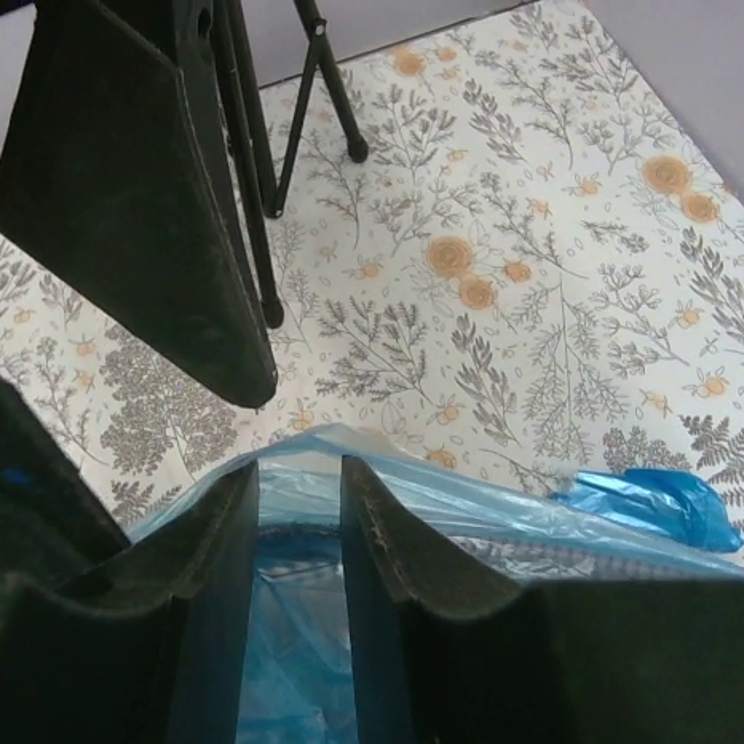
- Is the small blue scrap at pixel [671, 503] beyond where the jaws end up after a 6.4 cm advance along their pointing direction? Return a boolean.
- True
- Do we move right or left to line up with the small blue scrap at pixel [671, 503]? Answer in a sentence.
- That's right.
